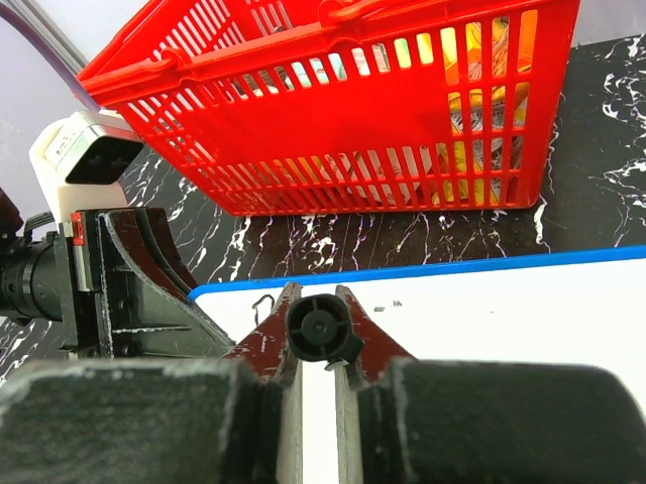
### How far away from the viewer does point (401, 107) sit?
(A) 12.1 in (B) 19.8 in
A

### depth check: point (268, 374) beyond point (433, 454)?
(A) Yes (B) No
A

### Give me the range from the camera to point (432, 334).
(A) 8.3 in (B) 4.1 in
A

